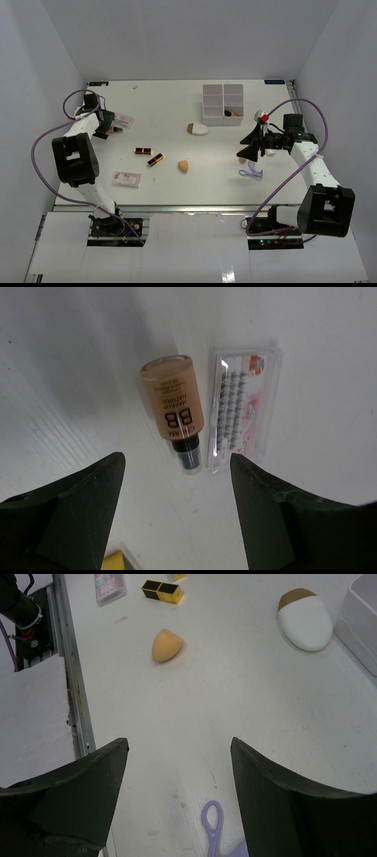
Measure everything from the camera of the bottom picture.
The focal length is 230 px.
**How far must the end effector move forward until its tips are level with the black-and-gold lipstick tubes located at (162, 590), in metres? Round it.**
about 0.35 metres

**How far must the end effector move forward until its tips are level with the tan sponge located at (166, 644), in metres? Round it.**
about 0.22 metres

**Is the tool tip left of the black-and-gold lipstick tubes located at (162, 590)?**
no

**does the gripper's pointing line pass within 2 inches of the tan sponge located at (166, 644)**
no

